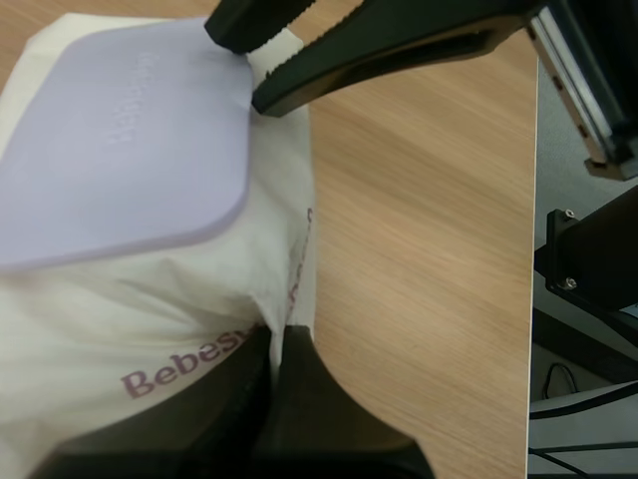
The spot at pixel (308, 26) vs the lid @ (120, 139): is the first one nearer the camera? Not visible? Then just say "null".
Nope.
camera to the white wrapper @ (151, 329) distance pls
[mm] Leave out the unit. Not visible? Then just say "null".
98
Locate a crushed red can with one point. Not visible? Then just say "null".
null
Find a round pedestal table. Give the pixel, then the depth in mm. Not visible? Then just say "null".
null
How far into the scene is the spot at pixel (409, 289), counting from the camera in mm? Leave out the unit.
227
